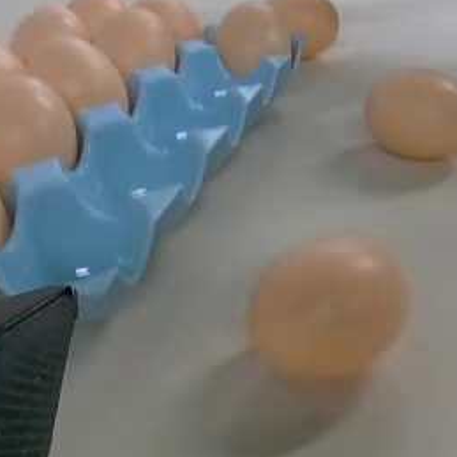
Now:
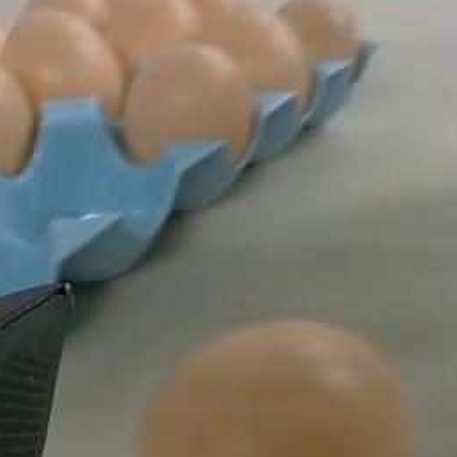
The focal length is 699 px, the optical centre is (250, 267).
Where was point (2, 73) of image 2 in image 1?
[48, 90]
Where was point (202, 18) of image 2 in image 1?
[167, 28]
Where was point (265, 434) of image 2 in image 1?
[342, 301]
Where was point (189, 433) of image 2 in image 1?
[291, 311]
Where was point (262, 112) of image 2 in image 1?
[245, 101]
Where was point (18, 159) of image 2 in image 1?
[75, 155]
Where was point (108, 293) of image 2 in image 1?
[160, 250]
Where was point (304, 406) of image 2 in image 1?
[362, 281]
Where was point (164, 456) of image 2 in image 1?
[273, 330]
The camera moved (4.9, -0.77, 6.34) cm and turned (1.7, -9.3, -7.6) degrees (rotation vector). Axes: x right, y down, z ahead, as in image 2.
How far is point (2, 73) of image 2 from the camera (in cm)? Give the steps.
In image 1: (48, 90)
Lens distortion: small
With the camera's turn undone = (48, 90) rotated by (-1.7, 9.3, 7.6) degrees = (190, 100)
Disparity in x = 190 − 2 = 188 px
Pixels from centre = 190 − 250 = -60 px
Depth = (focal length × move right − pixels from centre × move ahead) ÷ disparity = (699 × 4.9 − (-60) × 6.34) ÷ 188 = (3425.1 − (-380.4)) ÷ 188 = 3805.5 ÷ 188 = 20.2 cm
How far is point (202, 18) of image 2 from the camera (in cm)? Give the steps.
In image 1: (167, 28)
Lens distortion: small
With the camera's turn undone = (167, 28) rotated by (-1.7, 9.3, 7.6) degrees = (311, 50)
Disparity in x = 311 − 202 = 109 px
Pixels from centre = 311 − 250 = 61 px
Depth = (focal length × move right − pixels from centre × move ahead) ÷ disparity = (699 × 4.9 − 61 × 6.34) ÷ 109 = (3425.1 − 386.74) ÷ 109 = 3038.36 ÷ 109 = 27.9 cm
